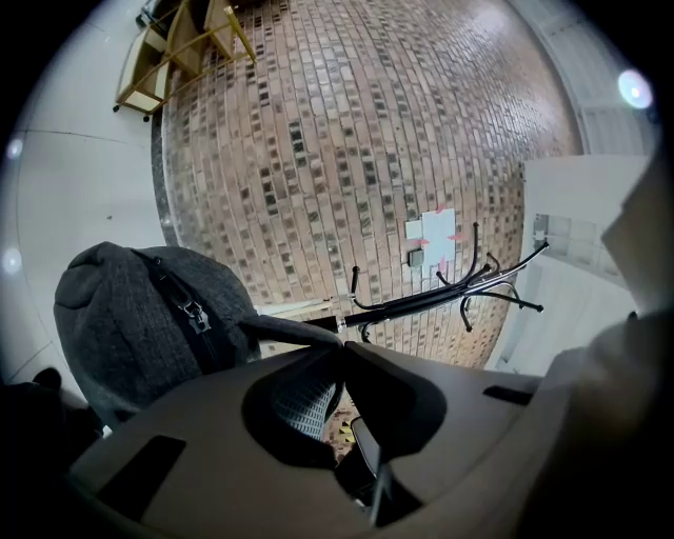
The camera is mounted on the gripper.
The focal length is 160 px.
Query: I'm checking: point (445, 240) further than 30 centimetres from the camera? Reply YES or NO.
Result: YES
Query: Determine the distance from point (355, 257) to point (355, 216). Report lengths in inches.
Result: approximately 8.1 inches
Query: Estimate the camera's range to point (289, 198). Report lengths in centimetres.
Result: approximately 69.5 centimetres
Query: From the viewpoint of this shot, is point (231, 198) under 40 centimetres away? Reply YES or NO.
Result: NO
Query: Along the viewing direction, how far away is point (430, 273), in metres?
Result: approximately 0.869 metres
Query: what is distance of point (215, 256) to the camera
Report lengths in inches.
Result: approximately 29.8 inches
